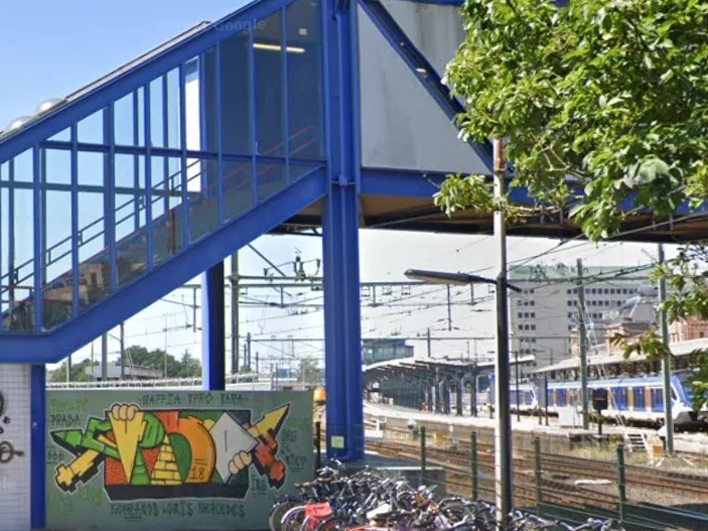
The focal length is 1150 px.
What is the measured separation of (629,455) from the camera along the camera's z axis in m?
40.4

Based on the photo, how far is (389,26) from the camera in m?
22.8

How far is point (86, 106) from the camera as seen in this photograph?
768 inches

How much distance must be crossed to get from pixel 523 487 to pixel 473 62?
36.7 ft

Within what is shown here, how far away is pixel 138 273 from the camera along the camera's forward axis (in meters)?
19.6

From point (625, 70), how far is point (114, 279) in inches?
497

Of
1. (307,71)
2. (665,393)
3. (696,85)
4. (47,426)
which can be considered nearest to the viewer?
(696,85)

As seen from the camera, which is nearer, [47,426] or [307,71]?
[47,426]

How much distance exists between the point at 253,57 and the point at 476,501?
9.79m

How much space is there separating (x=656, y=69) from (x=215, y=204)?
13005 millimetres

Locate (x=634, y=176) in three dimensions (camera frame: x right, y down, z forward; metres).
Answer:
(1.84, -0.58, 7.66)

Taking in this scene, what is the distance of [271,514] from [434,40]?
10158mm

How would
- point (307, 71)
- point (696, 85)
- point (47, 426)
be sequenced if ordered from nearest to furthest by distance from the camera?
point (696, 85), point (47, 426), point (307, 71)

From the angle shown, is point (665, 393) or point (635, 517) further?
point (665, 393)

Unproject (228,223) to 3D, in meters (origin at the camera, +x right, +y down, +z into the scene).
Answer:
(-2.26, -0.76, 20.51)

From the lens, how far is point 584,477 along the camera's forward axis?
28764mm

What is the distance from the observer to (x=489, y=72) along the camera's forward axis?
34.4ft

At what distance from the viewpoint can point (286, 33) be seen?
21.9 metres

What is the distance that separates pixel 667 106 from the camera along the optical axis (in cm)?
859

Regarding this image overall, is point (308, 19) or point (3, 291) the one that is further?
point (308, 19)

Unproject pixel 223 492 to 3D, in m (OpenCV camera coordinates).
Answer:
(-2.25, 3.90, 19.64)

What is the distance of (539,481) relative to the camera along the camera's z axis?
18.9 meters

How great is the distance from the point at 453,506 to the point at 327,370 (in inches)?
270
